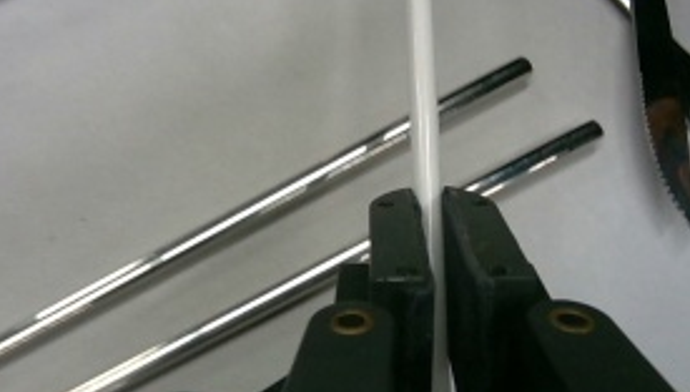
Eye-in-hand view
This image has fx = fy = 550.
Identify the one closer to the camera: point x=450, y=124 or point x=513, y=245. Point x=513, y=245.
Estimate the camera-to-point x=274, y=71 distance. 16.8 centimeters.
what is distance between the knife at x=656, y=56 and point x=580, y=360 15.6 centimeters.
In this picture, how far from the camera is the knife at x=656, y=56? 17.7 centimeters.
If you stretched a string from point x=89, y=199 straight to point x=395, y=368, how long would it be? 10.7 centimeters.
